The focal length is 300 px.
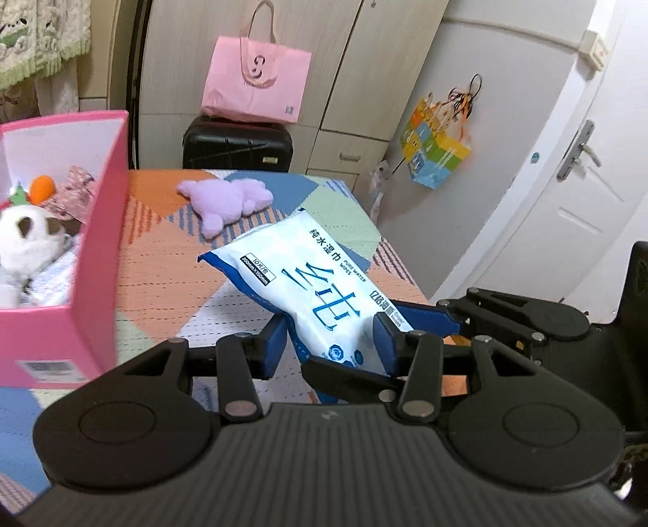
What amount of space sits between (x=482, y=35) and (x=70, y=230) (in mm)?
1188

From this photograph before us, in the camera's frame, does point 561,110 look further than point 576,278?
No

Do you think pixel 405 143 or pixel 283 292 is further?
pixel 405 143

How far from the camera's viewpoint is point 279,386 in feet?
0.73

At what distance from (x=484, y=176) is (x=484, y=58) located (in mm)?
420

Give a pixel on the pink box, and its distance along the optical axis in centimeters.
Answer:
[103, 260], 19.6 centimeters

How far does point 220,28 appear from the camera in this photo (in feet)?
2.37

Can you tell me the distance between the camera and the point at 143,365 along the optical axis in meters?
0.07

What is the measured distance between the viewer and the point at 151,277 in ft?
0.84

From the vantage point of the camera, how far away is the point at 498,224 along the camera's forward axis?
0.79 meters

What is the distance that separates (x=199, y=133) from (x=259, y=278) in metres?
0.81

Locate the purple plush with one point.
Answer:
(227, 199)

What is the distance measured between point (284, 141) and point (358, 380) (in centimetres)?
89.1

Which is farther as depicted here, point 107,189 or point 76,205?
point 76,205

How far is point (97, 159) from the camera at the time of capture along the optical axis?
287 mm

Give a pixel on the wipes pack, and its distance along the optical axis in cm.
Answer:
(312, 284), 17.0 cm

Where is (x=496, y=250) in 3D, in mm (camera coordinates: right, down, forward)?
(543, 0, 863)

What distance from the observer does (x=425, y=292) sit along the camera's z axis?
1.02 metres

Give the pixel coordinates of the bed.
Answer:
(162, 260)

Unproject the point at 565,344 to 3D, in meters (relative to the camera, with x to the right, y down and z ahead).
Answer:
(0.125, 0.049, 0.115)

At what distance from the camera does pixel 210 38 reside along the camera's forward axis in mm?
737
